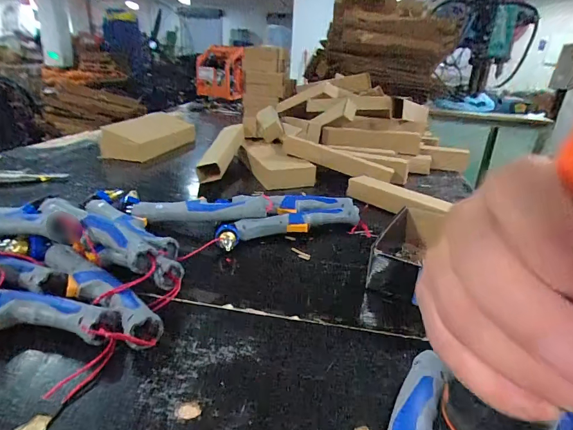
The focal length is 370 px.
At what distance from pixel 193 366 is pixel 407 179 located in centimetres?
72.3

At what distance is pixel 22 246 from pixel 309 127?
78.2 cm

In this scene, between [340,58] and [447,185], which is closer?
[447,185]

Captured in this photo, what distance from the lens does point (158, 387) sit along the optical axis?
13.55 inches

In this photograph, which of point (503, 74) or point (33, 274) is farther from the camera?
point (503, 74)

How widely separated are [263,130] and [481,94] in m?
1.28

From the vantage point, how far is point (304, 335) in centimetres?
41.9

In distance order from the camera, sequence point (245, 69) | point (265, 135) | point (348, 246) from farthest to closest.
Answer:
1. point (245, 69)
2. point (265, 135)
3. point (348, 246)

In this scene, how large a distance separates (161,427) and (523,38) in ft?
7.13

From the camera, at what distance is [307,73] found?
2060 mm

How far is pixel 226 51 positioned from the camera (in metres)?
2.45

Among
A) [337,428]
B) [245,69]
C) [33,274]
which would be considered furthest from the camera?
[245,69]

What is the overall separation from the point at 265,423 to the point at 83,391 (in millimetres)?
165

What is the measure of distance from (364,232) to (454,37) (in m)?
1.54

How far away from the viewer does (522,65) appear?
5.893ft

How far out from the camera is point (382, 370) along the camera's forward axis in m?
0.37

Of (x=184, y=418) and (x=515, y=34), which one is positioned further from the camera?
(x=515, y=34)

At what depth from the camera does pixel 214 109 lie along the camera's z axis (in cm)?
201.5

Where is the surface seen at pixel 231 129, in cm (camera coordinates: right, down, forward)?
(-15.8, -24.4, 106.6)

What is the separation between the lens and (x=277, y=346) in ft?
1.31

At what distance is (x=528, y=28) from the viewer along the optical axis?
177.6cm

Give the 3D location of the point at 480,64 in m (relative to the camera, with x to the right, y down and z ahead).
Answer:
(0.952, -0.739, 1.819)

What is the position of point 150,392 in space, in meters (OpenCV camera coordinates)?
(-0.123, 0.161, 0.340)
